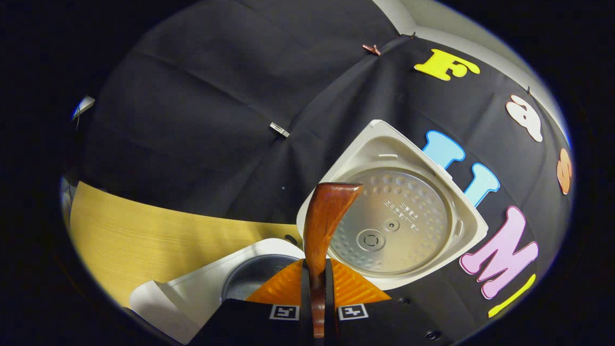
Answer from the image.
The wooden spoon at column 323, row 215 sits 10.0 cm from the camera.
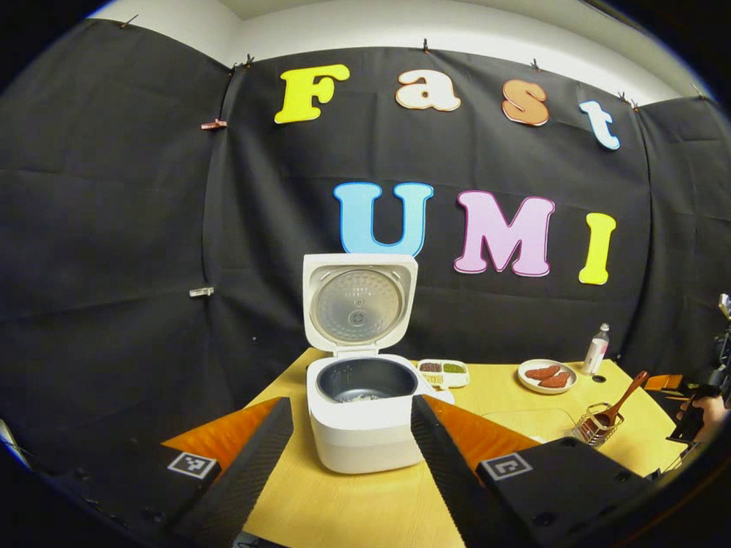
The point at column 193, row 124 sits 76.2 cm from the camera.
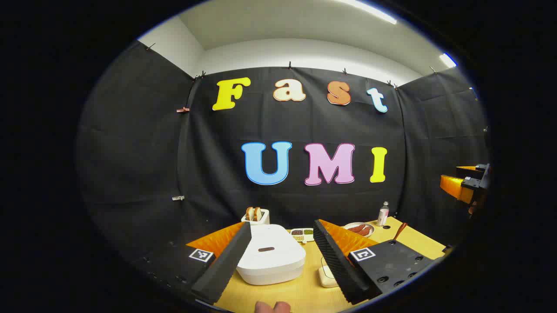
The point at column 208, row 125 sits 90.2 cm from the camera.
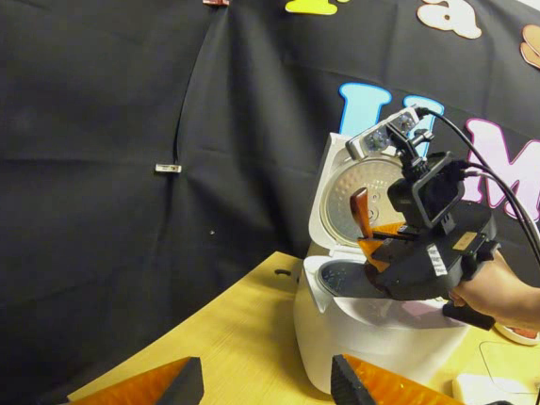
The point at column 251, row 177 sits 97.3 cm from the camera.
